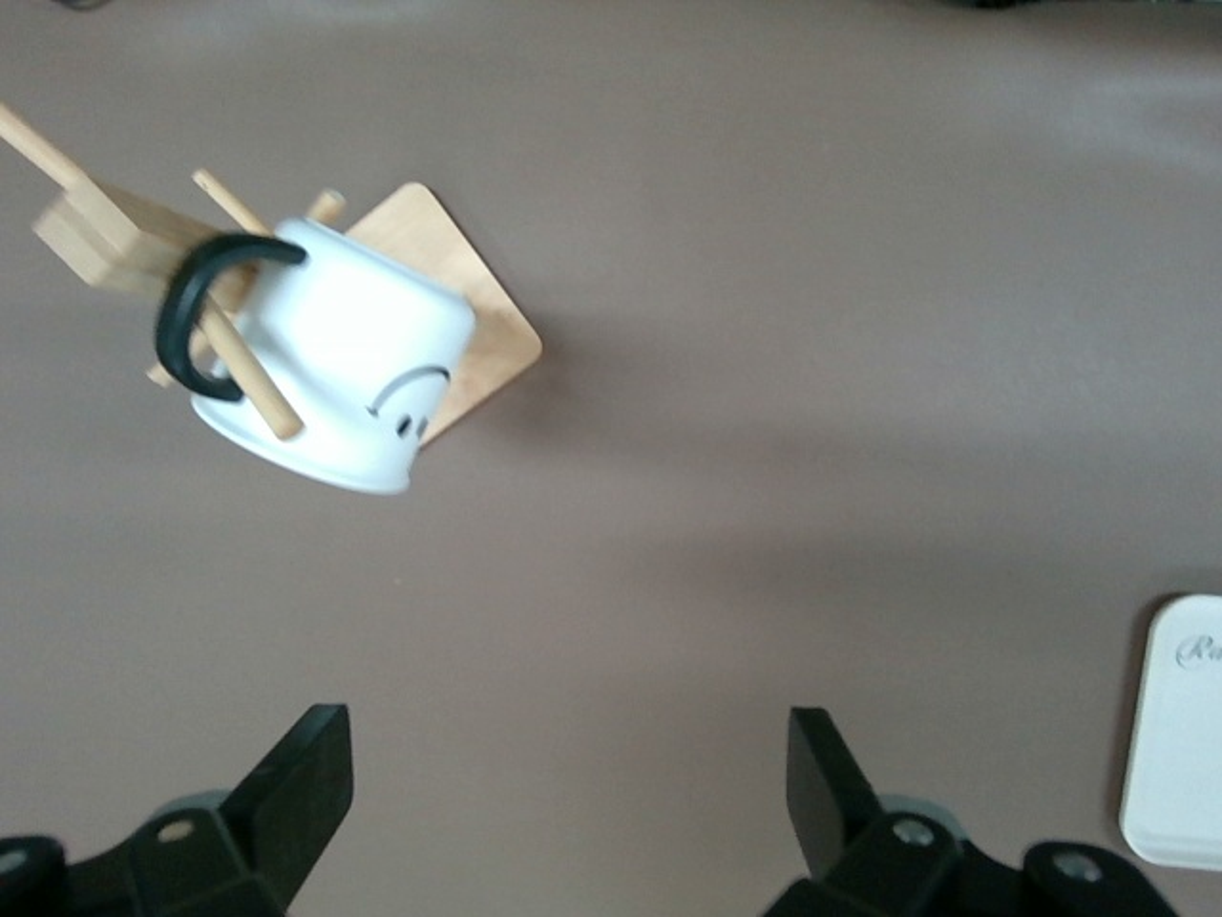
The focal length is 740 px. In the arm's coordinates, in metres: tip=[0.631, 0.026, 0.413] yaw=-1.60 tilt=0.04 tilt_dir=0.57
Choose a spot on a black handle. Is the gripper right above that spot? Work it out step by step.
Black handle: pixel (210, 258)
Spot straight below the gripper: (616, 515)
Offset right in the picture: about -0.129 m
Offset up in the picture: about 0.131 m
Picture right, in the arm's axes = (cos(yaw), sin(yaw)) = (cos(-1.60), sin(-1.60)) = (-0.029, -1.000)
Picture up, in the arm's axes = (-sin(yaw), cos(yaw)) = (1.000, -0.029)
Move = offset right * picture right + offset up * picture up = -0.129 * (-0.029, -1.000) + 0.131 * (1.000, -0.029) = (0.135, 0.125) m
Goal = tip + move = (0.631, 0.026) + (0.135, 0.125) = (0.766, 0.151) m
Distance to move = sqrt(0.135^2 + 0.125^2) = 0.184 m
Lined up (within 0.02 m)? 0.184 >= 0.02, so no
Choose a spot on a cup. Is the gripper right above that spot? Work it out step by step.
Cup: pixel (363, 339)
Spot straight below the gripper: (616, 515)
Offset right in the picture: about -0.085 m
Offset up in the picture: about 0.105 m
Picture right, in the arm's axes = (cos(yaw), sin(yaw)) = (cos(-1.60), sin(-1.60)) = (-0.029, -1.000)
Picture up, in the arm's axes = (-sin(yaw), cos(yaw)) = (1.000, -0.029)
Move = offset right * picture right + offset up * picture up = -0.085 * (-0.029, -1.000) + 0.105 * (1.000, -0.029) = (0.107, 0.082) m
Goal = tip + move = (0.631, 0.026) + (0.107, 0.082) = (0.738, 0.108) m
Distance to move = sqrt(0.107^2 + 0.082^2) = 0.135 m
Lined up (within 0.02 m)? 0.135 >= 0.02, so no
